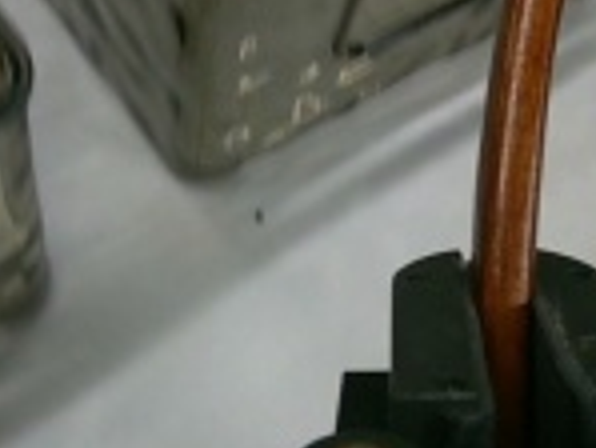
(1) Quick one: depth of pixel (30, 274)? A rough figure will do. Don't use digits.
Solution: Seven inches
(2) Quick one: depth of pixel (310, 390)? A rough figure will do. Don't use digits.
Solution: Eight inches
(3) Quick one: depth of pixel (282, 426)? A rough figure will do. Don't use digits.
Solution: Eight inches
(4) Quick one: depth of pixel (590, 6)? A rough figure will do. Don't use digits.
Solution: Ten inches
